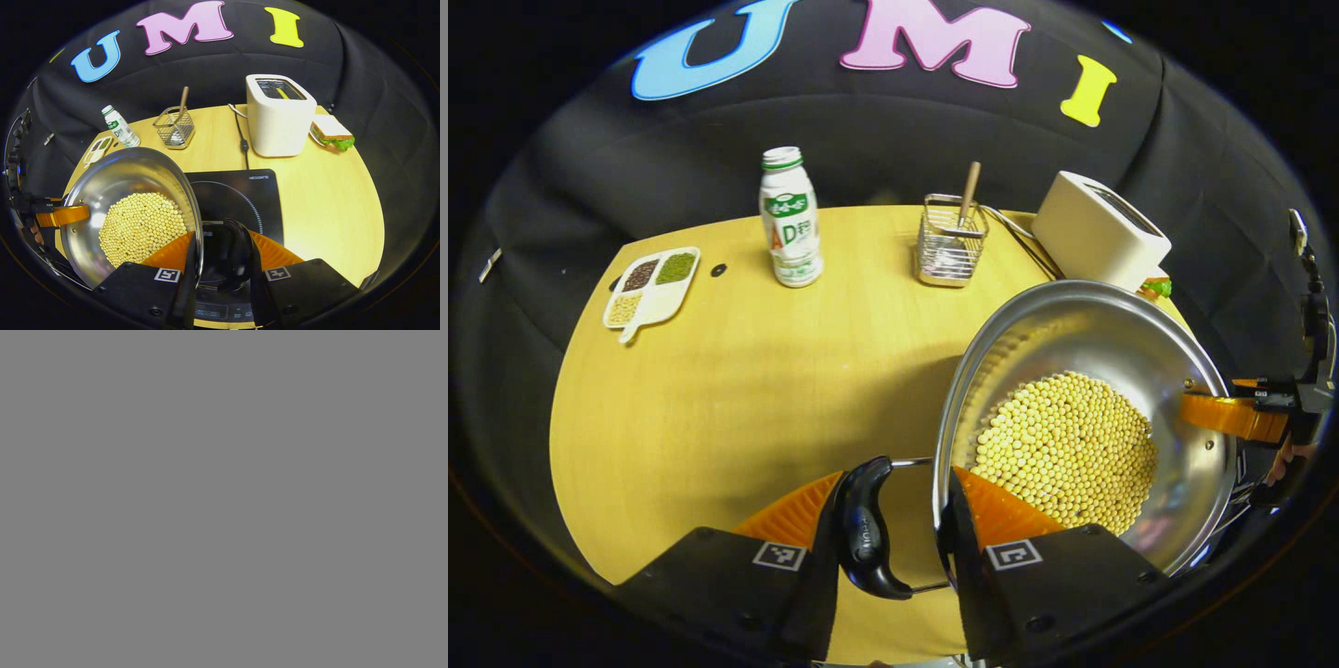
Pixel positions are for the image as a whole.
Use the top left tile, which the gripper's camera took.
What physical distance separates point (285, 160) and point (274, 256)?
0.296m

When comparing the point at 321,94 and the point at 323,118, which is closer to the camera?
the point at 323,118

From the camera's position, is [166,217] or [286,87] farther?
[286,87]

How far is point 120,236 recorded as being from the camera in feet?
0.543

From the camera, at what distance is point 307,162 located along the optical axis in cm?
31.6

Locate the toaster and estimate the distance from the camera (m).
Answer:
[277, 114], 0.233 m

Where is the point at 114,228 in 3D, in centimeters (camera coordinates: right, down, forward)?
(-17.4, 11.7, 17.5)

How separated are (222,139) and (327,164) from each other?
1.002ft

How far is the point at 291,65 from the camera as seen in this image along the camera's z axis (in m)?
0.472

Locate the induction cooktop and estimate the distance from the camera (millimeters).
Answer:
[242, 197], 248 millimeters

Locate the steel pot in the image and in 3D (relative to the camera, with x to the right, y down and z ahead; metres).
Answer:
(128, 201), at (-0.155, 0.070, 0.207)

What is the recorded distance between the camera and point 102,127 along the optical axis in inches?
25.78

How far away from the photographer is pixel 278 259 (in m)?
0.075

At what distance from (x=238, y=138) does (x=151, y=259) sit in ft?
1.312

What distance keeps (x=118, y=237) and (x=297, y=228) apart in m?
0.313

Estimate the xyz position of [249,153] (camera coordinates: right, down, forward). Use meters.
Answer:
(0.076, -0.036, 0.376)

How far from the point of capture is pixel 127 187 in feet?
0.689

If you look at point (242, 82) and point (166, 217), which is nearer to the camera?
point (166, 217)

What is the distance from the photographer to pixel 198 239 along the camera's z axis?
0.105 metres

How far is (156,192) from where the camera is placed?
0.674 ft
